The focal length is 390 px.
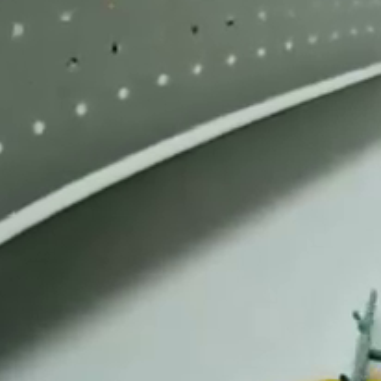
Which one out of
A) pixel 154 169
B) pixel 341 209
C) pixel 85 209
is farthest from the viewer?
pixel 154 169

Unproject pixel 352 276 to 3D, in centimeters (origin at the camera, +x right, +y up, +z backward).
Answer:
(6.7, -3.7, -15.3)

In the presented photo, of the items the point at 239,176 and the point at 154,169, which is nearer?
the point at 239,176

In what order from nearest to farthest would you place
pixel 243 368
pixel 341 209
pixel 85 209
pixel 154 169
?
pixel 243 368 < pixel 341 209 < pixel 85 209 < pixel 154 169

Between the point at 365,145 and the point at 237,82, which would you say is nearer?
the point at 365,145

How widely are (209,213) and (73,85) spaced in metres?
0.100

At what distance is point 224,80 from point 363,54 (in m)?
0.153

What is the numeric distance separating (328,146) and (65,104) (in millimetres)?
162

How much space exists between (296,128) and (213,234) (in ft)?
0.380

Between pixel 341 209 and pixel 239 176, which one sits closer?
pixel 341 209

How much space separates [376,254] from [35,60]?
0.190 m

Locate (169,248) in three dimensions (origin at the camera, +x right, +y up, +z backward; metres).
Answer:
(-0.011, -0.027, -0.186)

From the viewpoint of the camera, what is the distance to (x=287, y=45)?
26.7cm

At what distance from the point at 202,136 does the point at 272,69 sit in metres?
0.069

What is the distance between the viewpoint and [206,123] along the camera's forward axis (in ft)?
0.854

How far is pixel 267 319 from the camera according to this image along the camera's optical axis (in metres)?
0.145

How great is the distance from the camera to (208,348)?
14.0cm

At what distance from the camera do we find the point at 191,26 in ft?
0.726

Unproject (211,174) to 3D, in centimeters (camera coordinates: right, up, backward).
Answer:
(1.2, 0.9, -23.1)

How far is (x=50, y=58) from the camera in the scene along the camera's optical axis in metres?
0.187

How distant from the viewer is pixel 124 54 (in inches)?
8.22

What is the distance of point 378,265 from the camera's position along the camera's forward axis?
15.4 centimetres

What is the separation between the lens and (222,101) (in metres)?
0.259
